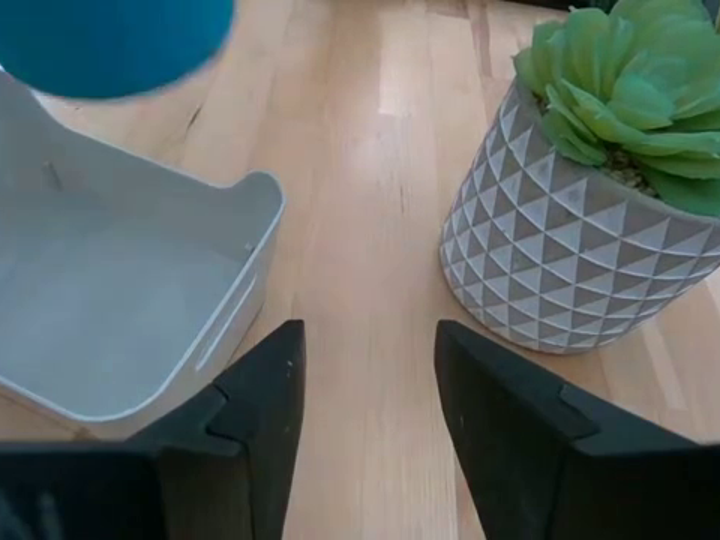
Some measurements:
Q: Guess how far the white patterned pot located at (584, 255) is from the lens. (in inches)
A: Approx. 8.7 inches.
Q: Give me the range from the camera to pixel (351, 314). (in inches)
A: Approx. 11.3 inches.
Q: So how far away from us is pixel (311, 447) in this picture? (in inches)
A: Approx. 9.1 inches.
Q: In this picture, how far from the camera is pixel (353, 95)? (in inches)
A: Approx. 16.5 inches.
